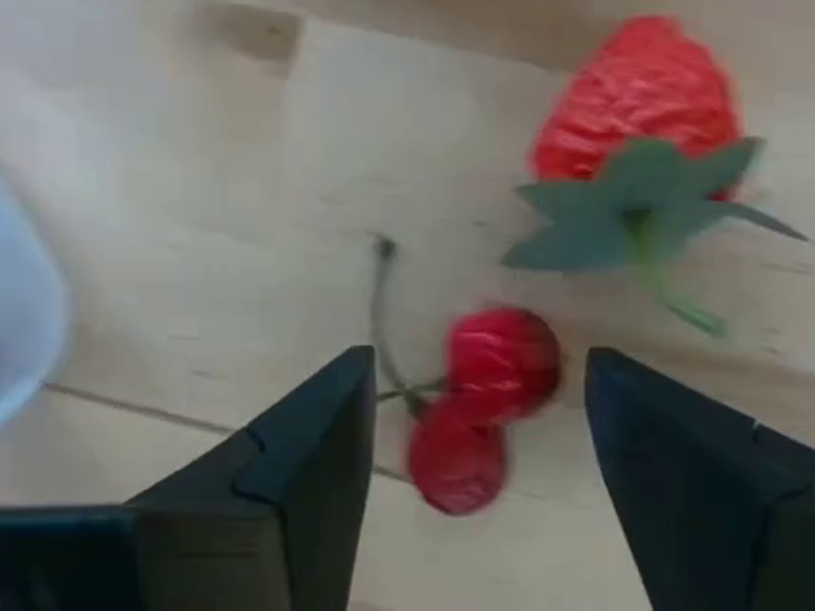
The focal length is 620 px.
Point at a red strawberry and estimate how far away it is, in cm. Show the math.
Location: (650, 90)
Opposite edges: (555, 110), (725, 75)
Apparent size = √((725 - 555)² + (110 - 75)²) = 174 px
Real size ≈ 2.3 cm
Distance = focal length · real size / apparent size = 620 · 2.3 / 174 = 8.2 cm
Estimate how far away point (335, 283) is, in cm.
12.1
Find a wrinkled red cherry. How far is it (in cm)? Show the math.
Location: (454, 452)
Opposite edges: (414, 430), (499, 490)
Apparent size = √((499 - 414)² + (490 - 430)²) = 104 px
Real size ≈ 2.0 cm
Distance = focal length · real size / apparent size = 620 · 2.0 / 104 = 11.9 cm
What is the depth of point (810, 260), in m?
0.111
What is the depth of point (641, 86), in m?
0.084
